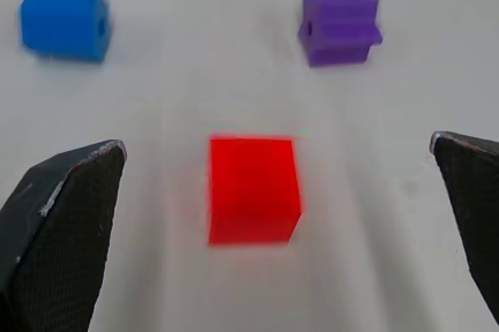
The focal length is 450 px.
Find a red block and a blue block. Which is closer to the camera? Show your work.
Red block: pixel (254, 189), depth ≈ 15.2 cm
Blue block: pixel (65, 24), depth ≈ 19.7 cm
Comparison: 15.2 < 19.7
Answer: red block
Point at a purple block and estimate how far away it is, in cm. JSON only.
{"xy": [339, 29], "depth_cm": 21.1}
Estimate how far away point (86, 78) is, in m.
0.205
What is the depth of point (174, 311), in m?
0.147
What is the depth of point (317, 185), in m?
0.181
